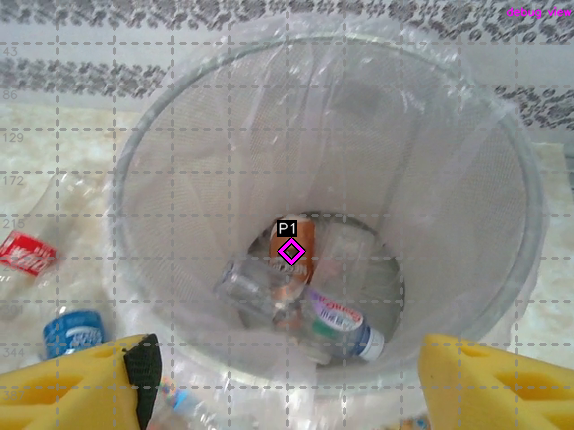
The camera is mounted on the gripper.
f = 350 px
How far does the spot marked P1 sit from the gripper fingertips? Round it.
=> approx. 13 inches
